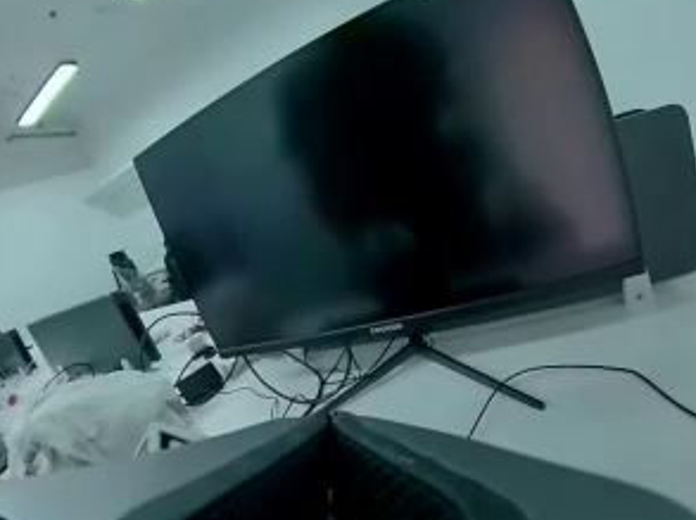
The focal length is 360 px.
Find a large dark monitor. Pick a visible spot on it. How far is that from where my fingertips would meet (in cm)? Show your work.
Where the fingertips would meet: at (316, 402), depth ~ 10.7 cm
Large dark monitor: at (395, 160), depth ~ 38.9 cm
Ahead = object depth - fingertip depth = 38.9 - 10.7 = 28.2 cm
Right of the fingertips ~ 7.0 cm
Down from the fingertips ~ -13.5 cm
Total distance = sqrt(ahead**2 + right**2 + down**2) = sqrt(28.2**2 + 7.0**2 + (-13.5)**2) = 32.0 cm
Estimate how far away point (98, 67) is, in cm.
335.1
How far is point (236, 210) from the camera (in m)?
0.481
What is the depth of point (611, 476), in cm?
24.5
